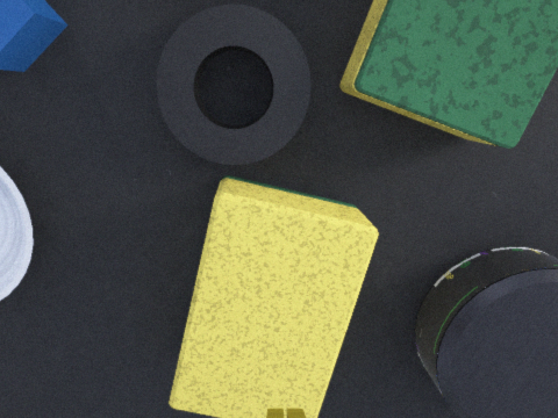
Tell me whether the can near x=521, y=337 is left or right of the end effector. right
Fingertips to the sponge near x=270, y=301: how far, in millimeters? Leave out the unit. 57
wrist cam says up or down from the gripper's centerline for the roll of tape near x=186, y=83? up
